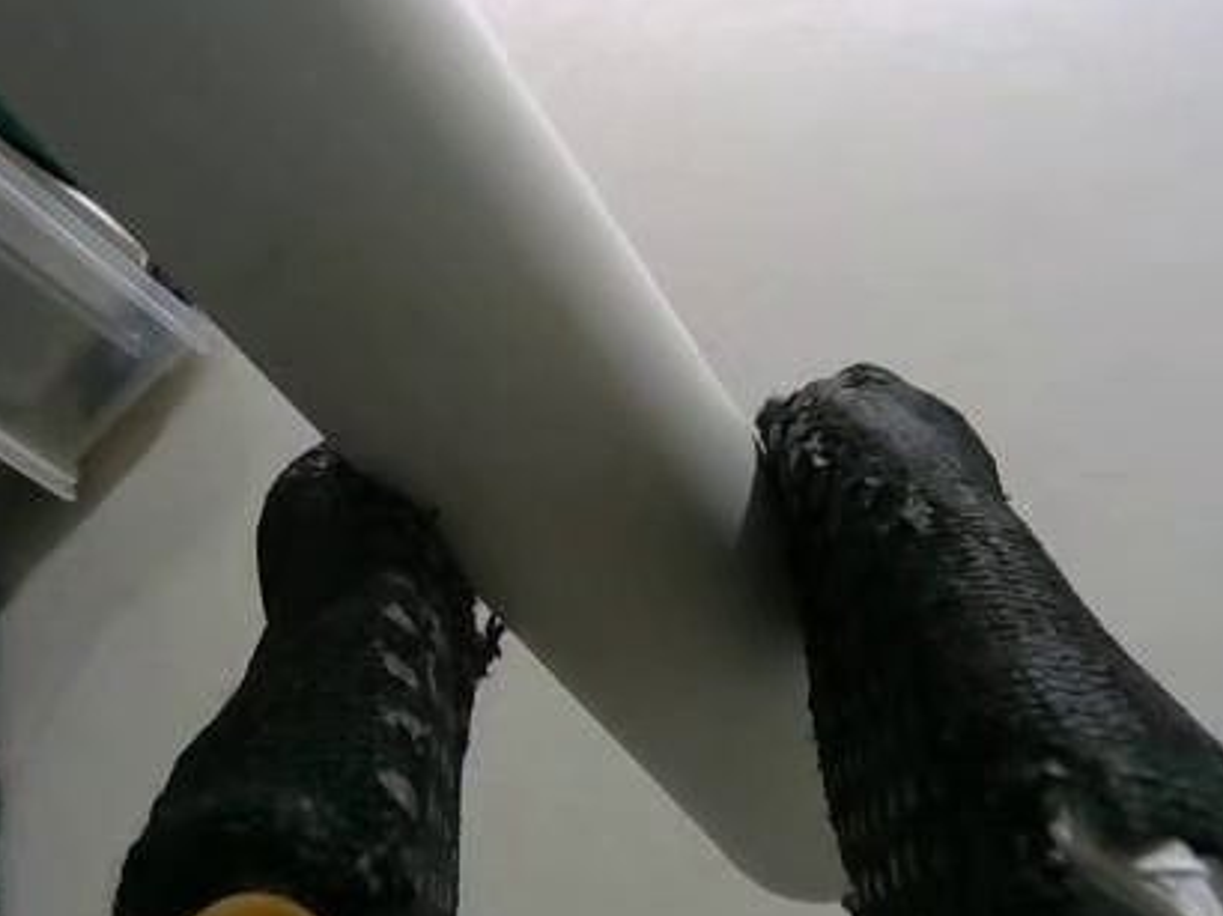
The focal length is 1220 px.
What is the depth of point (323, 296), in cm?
7.8
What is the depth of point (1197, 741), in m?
0.061
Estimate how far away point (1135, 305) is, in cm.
38.9
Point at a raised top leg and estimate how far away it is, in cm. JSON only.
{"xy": [240, 141], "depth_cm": 7.2}
